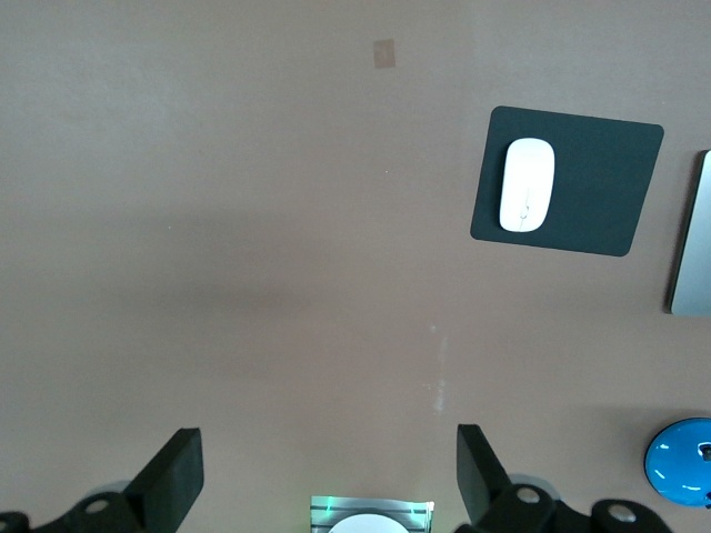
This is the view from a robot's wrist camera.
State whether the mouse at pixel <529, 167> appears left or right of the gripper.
right
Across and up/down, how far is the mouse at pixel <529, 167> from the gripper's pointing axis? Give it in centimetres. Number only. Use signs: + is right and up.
[21.1, 15.5]
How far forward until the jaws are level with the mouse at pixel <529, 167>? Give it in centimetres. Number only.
35.7
